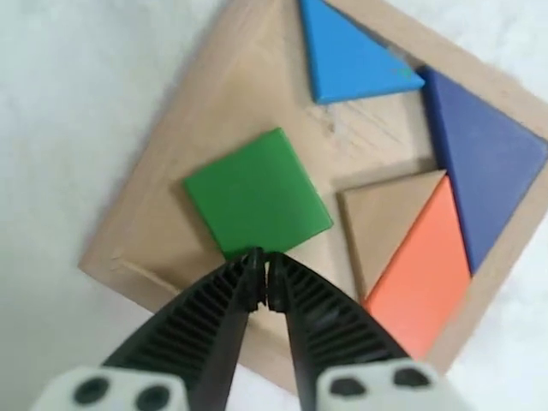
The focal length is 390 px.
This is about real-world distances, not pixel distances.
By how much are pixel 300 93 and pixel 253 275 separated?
6.1 centimetres

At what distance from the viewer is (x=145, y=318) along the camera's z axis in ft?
0.43

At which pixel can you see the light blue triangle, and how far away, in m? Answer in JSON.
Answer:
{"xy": [351, 56], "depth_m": 0.122}

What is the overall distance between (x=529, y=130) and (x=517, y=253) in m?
0.04

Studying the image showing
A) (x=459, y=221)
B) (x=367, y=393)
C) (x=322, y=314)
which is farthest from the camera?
(x=459, y=221)

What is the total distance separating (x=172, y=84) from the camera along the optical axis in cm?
13.0

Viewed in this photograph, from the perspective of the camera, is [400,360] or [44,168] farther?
[44,168]

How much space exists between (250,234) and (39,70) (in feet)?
0.29

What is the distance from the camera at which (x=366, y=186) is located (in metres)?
0.13

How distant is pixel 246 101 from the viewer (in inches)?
5.08

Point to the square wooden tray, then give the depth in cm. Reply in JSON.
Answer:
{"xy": [150, 201], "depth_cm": 12.9}

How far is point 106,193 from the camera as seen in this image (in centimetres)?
13.0

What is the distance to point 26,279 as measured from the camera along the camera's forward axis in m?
0.13

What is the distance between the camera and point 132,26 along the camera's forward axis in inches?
5.07

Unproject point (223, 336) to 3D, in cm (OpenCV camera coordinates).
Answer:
(-1.1, 3.2, 9.3)

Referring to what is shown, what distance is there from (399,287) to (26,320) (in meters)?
0.12

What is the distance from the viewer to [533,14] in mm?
132

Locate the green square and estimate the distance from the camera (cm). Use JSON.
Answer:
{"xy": [258, 193], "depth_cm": 12.5}

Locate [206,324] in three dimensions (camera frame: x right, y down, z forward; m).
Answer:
(-0.015, 0.030, 0.093)

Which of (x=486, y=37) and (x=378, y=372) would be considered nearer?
(x=378, y=372)
